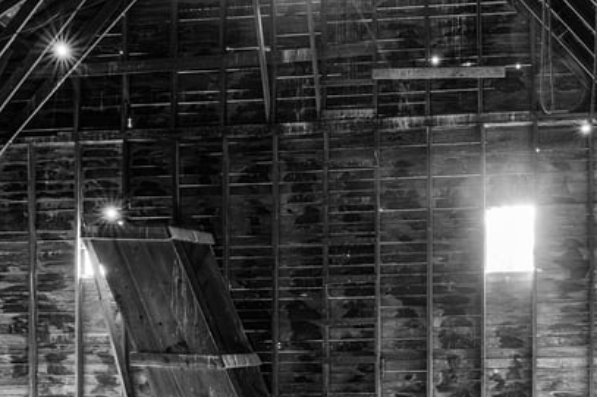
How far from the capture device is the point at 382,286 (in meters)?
11.9

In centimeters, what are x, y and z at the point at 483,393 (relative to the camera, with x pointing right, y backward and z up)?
(212, -1131, -225)

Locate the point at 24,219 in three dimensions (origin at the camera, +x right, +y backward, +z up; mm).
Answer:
(-3359, -13112, -283)

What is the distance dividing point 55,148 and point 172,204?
1684 mm

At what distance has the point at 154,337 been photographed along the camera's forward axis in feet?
36.9

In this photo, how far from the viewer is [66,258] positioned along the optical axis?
1291 centimetres

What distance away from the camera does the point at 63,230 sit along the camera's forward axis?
42.4ft

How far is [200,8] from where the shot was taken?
13023 mm

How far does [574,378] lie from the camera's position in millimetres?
11205

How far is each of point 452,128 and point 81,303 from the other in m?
5.03

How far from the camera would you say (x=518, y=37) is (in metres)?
12.0

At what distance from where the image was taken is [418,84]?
1215 cm

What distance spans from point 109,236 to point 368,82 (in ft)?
11.9

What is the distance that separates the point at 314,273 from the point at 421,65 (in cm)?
282

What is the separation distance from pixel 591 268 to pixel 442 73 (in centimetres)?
291

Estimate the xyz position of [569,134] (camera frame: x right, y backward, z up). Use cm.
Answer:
(318, -1161, 77)

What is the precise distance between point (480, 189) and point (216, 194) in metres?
3.22

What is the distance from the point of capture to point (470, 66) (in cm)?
1196
